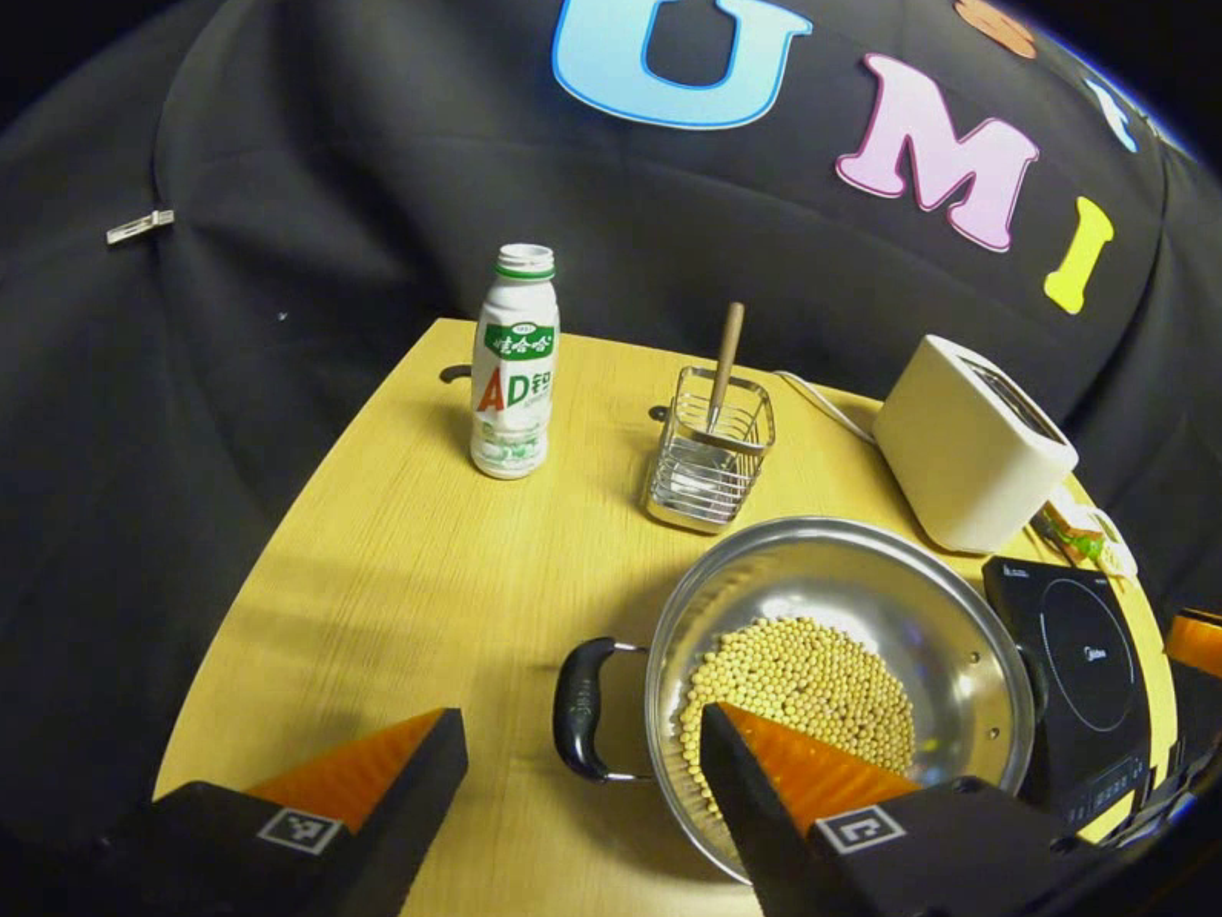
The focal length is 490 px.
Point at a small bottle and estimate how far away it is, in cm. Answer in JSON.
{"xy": [518, 311], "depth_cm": 29.7}
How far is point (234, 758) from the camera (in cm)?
18.2
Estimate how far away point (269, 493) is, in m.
0.64
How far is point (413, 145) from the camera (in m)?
0.42
